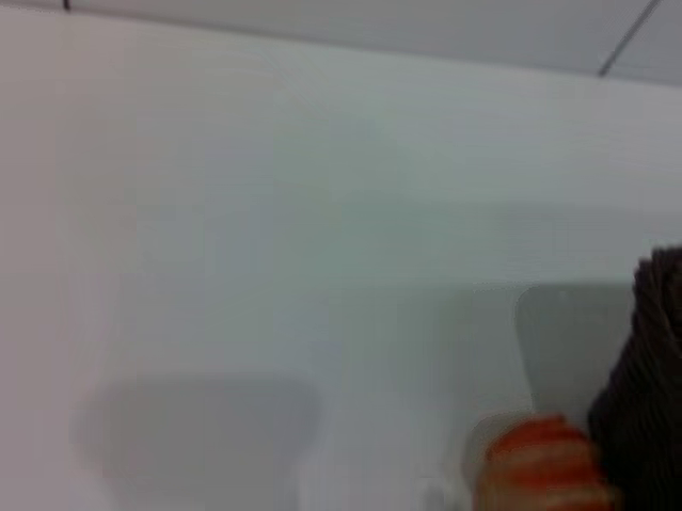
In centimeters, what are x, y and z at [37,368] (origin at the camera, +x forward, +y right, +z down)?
(31.2, -14.5, 5.4)

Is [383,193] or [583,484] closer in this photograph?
[583,484]

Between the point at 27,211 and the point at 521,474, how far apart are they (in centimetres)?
29.0

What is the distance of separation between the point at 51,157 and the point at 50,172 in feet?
0.04

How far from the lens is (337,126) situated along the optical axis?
1.493 ft

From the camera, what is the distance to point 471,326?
38.2cm

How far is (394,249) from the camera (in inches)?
15.91

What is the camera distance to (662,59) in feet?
1.86

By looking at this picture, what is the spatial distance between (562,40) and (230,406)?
40.2 centimetres

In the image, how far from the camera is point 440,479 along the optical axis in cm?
32.4

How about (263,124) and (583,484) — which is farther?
(263,124)

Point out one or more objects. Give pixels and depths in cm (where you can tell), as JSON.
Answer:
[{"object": "dark woven basket wall", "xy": [651, 373]}, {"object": "striped bread", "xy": [544, 464], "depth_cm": 30.2}]

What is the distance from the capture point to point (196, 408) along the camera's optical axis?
31.8 centimetres

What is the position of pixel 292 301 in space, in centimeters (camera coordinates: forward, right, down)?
(36.7, -2.7, 2.6)

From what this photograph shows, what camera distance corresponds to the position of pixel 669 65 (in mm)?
575

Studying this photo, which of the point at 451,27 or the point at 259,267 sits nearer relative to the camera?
the point at 259,267

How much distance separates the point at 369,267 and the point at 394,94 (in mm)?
162

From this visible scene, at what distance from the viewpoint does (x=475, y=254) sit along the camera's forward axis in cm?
41.6
